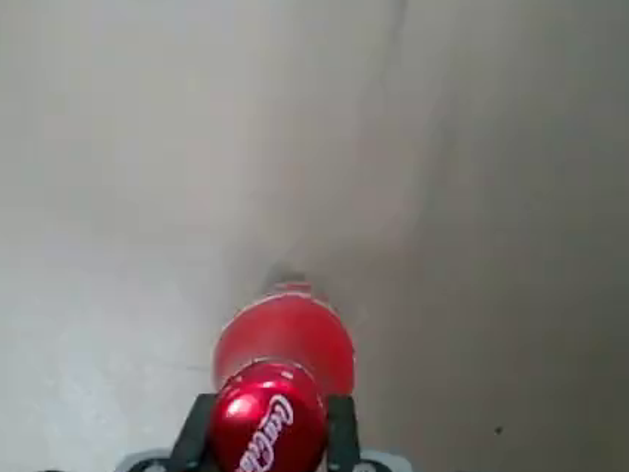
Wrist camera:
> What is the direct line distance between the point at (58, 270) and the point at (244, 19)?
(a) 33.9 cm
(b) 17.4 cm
b
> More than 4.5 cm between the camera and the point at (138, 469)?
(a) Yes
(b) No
a
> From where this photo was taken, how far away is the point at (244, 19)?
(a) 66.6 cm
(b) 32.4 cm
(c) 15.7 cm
b
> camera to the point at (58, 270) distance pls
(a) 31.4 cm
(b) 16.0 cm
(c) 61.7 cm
a
